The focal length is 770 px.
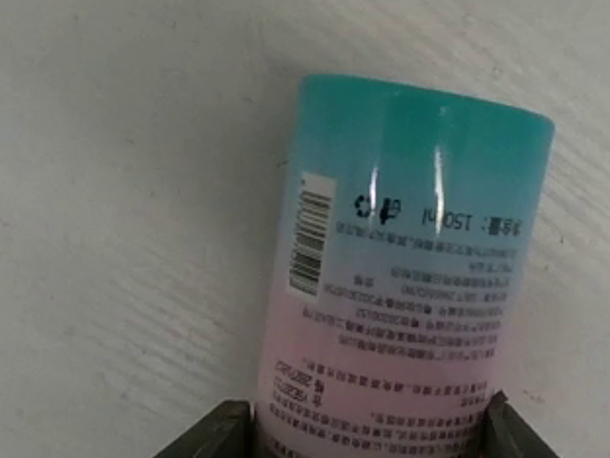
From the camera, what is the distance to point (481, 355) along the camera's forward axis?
126mm

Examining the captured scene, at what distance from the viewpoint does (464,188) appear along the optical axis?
115 mm

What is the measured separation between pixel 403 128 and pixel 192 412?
86 mm

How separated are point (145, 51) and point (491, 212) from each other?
0.078m

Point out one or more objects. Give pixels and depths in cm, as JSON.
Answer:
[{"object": "teal-pink tube", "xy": [409, 286], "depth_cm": 11.7}]

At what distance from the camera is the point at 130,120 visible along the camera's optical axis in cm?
16.0

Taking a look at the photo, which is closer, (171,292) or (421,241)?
(421,241)

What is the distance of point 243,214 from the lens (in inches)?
6.34

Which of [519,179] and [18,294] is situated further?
[18,294]

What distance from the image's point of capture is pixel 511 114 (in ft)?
0.387

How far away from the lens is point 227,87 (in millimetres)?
158

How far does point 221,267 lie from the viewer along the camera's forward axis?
163 millimetres

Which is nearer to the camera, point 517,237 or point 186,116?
point 517,237

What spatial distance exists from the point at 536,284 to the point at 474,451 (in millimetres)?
43

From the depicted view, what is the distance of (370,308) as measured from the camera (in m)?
0.117

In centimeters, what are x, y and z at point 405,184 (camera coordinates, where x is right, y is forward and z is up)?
(1.5, 11.4, 0.6)

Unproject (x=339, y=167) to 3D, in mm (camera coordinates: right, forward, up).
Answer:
(5, 117, 9)
